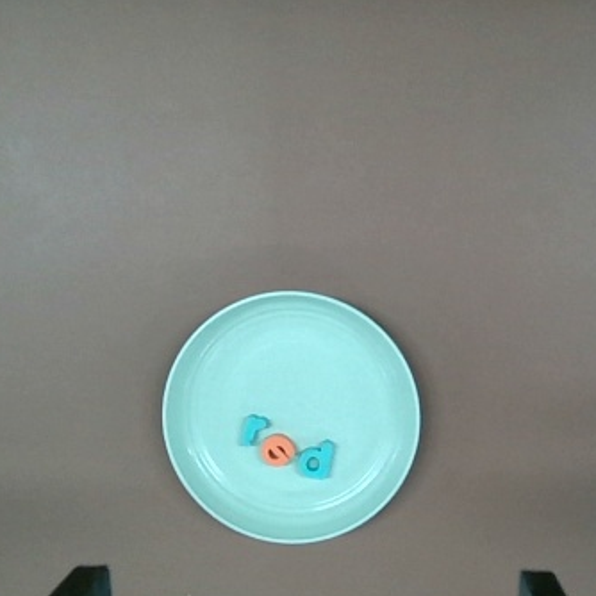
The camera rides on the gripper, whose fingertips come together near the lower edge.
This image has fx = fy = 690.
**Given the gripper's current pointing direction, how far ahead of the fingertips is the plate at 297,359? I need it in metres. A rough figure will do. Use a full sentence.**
The forward offset of the plate at 297,359 from the gripper's fingertips along the gripper's axis is 0.39 m.

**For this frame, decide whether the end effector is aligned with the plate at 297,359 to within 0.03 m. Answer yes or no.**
no

